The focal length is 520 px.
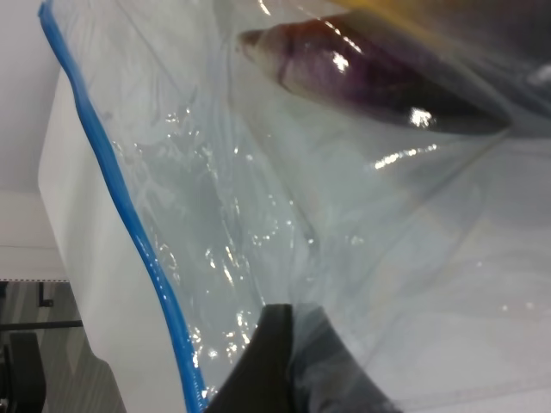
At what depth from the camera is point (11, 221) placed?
126.5 centimetres

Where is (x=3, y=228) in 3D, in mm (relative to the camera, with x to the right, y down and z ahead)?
(-662, 51, 1279)

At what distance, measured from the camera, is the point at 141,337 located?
1.225 ft

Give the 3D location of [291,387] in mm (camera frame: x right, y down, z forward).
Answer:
(3, 32, 95)

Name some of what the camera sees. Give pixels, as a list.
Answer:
- bag [258, 171]

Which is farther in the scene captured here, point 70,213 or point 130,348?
point 70,213

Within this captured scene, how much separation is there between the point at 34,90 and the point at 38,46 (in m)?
0.079

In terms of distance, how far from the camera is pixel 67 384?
6.951 ft

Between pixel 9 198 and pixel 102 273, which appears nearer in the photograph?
pixel 102 273

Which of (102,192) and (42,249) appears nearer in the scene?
(102,192)

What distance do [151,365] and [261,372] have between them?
293 millimetres

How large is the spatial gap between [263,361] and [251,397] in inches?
0.41

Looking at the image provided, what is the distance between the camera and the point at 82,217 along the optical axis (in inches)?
20.07

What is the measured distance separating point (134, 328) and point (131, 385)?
0.130 feet

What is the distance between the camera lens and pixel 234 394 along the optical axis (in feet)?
0.267

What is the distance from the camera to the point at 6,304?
9.121 feet

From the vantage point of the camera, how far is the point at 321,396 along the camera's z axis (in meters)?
0.081

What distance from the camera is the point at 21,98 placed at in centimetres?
71.4
